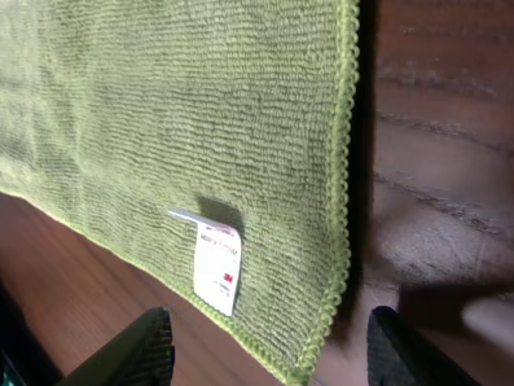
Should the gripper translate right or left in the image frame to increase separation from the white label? right
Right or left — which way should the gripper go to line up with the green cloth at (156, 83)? left
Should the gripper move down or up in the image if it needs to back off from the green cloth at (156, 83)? down
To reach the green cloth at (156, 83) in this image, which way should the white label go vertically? up
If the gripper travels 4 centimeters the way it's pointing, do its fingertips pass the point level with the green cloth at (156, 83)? no
